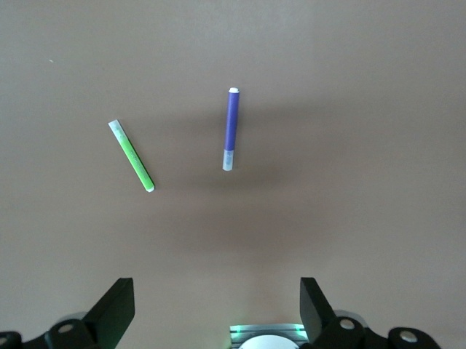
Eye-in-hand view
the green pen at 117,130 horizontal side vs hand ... left
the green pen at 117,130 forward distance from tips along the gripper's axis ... 30.1 cm
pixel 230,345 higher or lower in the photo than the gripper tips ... lower
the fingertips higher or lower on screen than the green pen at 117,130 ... lower
